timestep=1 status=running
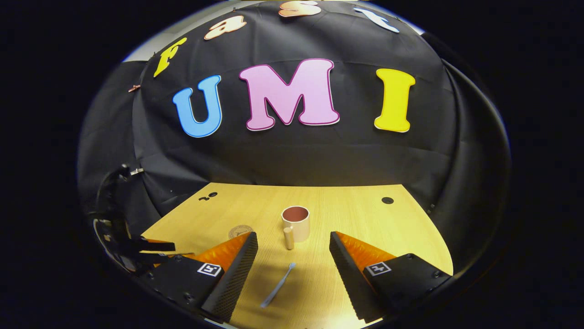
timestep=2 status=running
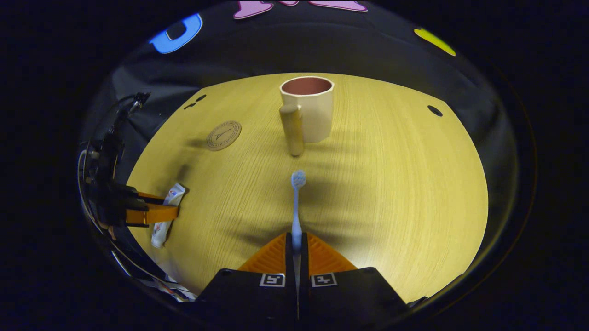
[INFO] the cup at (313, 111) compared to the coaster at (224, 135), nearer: The cup
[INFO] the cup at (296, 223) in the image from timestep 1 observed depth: 352mm
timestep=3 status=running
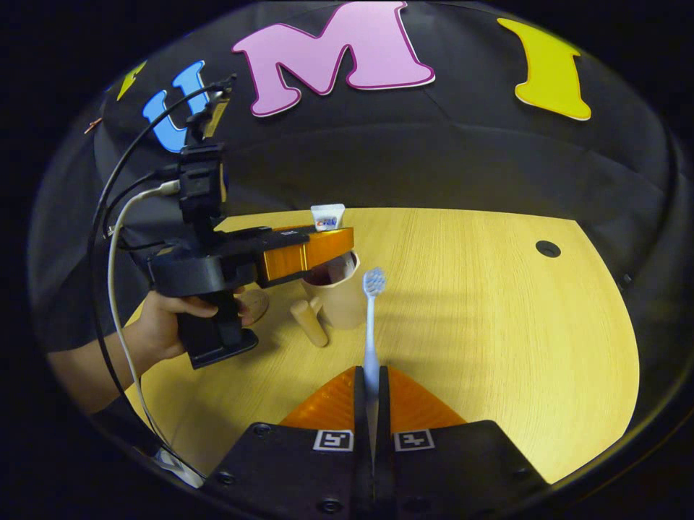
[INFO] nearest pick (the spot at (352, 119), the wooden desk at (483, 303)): The wooden desk at (483, 303)
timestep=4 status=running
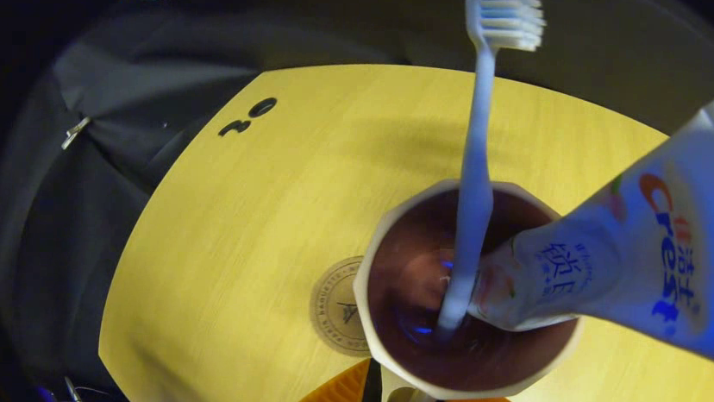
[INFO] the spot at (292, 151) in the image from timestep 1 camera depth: 608mm
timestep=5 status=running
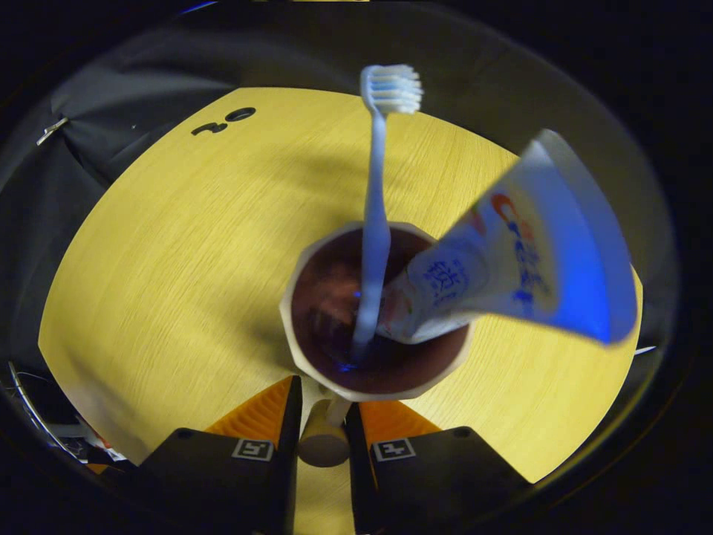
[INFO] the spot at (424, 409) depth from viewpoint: 167mm
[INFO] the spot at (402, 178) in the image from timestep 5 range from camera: 252mm
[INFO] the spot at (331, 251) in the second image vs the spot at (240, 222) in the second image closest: The spot at (331, 251) in the second image
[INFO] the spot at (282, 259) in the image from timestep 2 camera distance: 88mm
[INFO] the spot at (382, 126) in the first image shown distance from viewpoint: 481mm
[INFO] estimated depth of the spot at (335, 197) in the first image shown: 601mm
